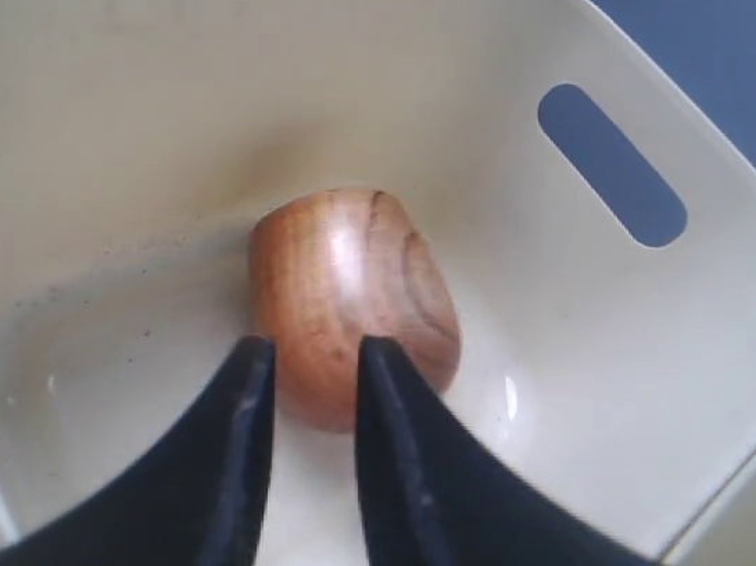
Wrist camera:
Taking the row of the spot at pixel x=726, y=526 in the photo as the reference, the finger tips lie above it.
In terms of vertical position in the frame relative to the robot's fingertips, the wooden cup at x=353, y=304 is further up.
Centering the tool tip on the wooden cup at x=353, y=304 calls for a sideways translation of 13 mm to the right.
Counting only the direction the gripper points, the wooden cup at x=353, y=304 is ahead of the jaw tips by 126 mm.
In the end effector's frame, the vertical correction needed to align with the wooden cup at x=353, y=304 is 53 mm down.
